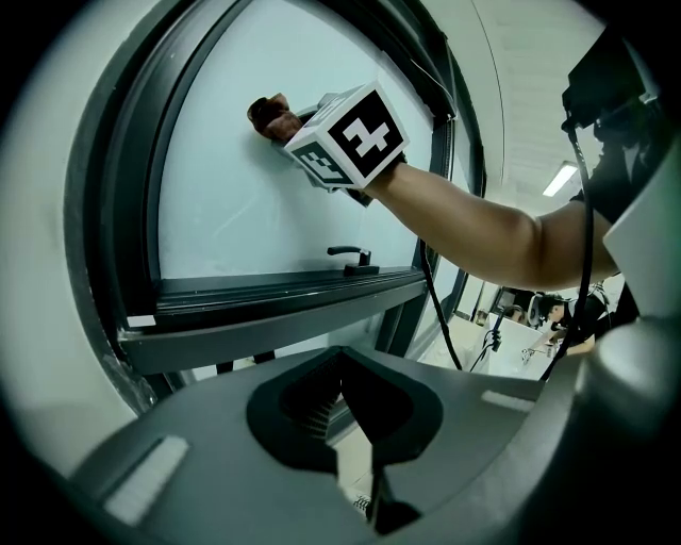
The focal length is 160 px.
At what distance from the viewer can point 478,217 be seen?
5.67 inches

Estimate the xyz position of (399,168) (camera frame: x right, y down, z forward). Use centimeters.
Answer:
(6.8, -11.9, 16.1)

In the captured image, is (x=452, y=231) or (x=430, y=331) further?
(x=430, y=331)

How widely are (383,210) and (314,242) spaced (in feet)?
0.815

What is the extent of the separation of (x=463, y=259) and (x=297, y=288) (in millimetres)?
248

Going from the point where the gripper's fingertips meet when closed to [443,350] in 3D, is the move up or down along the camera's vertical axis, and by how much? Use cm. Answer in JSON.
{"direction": "down", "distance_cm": 92.1}

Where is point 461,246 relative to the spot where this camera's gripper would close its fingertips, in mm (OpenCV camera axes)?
(135, -83, 55)

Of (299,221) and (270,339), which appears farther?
(299,221)

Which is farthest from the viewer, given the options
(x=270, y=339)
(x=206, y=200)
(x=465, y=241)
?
(x=270, y=339)

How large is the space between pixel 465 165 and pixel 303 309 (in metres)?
1.762

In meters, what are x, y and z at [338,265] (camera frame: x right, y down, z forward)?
(-0.005, -0.014, 0.396)

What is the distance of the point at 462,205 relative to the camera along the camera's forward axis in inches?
5.87

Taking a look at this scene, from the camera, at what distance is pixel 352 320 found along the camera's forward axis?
379 mm

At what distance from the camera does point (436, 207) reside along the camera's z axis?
0.157 m

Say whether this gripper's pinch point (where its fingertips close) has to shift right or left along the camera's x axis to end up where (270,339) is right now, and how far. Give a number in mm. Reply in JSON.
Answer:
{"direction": "left", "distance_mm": 125}

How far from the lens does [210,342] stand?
177 millimetres

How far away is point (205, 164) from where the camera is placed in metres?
0.167

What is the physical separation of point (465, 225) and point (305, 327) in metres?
0.293

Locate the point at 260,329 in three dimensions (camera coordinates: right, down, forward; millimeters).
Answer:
(-126, 91, 227)

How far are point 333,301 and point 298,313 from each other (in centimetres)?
7.9

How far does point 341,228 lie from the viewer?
369 mm

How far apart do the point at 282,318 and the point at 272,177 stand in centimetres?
24.1

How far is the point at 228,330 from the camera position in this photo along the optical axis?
0.193 m

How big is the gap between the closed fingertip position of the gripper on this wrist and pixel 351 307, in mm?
253

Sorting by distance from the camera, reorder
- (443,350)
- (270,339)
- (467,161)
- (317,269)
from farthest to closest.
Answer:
(443,350)
(467,161)
(317,269)
(270,339)

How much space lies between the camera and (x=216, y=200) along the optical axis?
195 millimetres

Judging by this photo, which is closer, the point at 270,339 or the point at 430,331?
the point at 270,339
